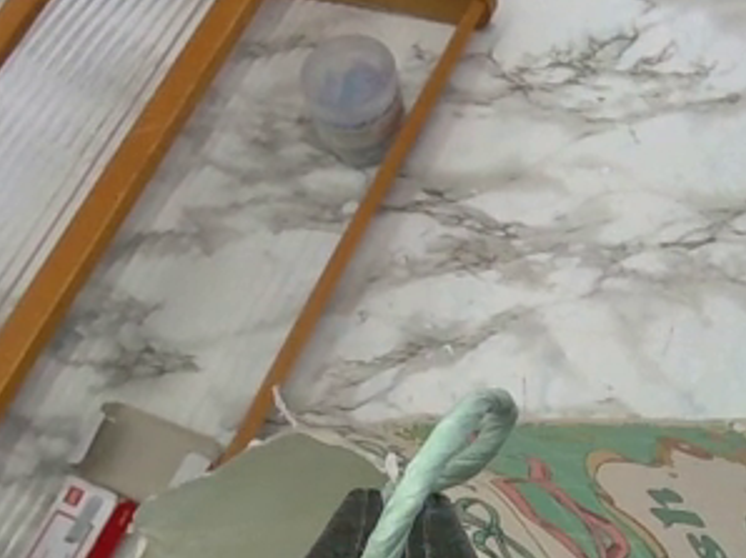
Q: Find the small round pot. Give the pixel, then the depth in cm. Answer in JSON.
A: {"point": [349, 81], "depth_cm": 59.5}
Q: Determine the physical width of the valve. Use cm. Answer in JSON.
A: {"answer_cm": null}
